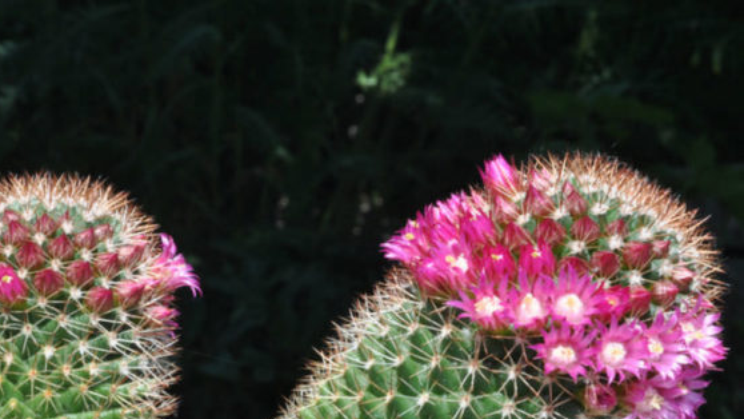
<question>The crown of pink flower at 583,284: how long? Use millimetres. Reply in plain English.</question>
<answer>The true length of the crown of pink flower at 583,284, not its pixel size, is 65 millimetres.</answer>
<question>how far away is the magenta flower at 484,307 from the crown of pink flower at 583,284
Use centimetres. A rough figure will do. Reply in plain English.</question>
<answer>The Euclidean distance from the crown of pink flower at 583,284 to the magenta flower at 484,307 measures 2 centimetres.</answer>
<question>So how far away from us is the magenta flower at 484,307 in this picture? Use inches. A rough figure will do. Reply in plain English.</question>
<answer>Measured from the camera, the magenta flower at 484,307 is 16 inches away.</answer>
